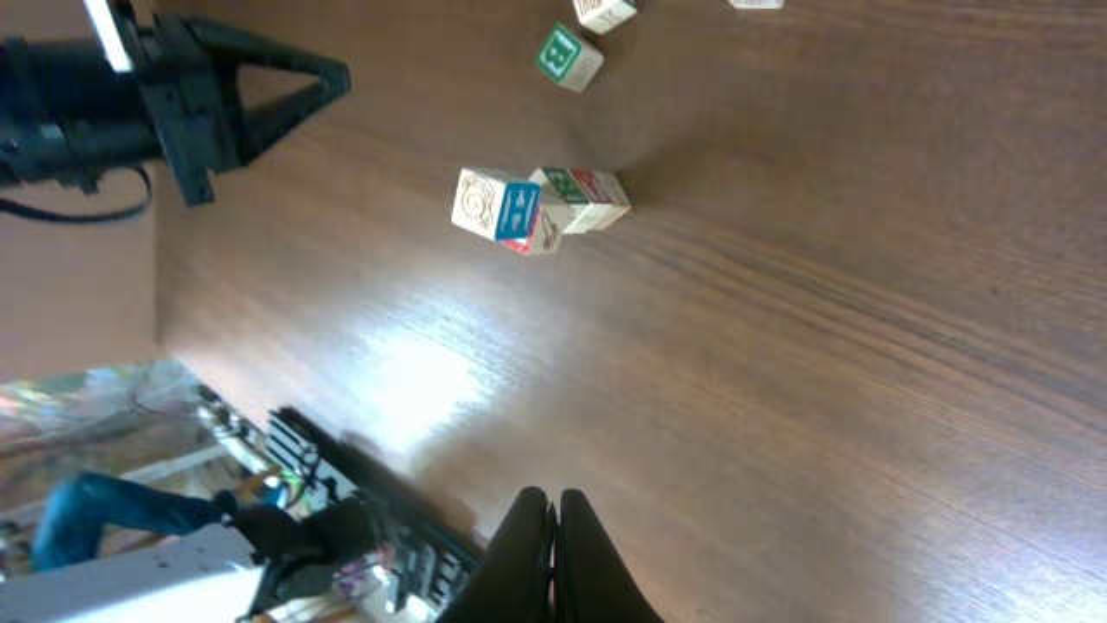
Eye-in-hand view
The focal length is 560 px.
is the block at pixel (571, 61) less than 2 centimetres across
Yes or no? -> No
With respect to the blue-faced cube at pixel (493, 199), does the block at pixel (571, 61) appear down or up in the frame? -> Up
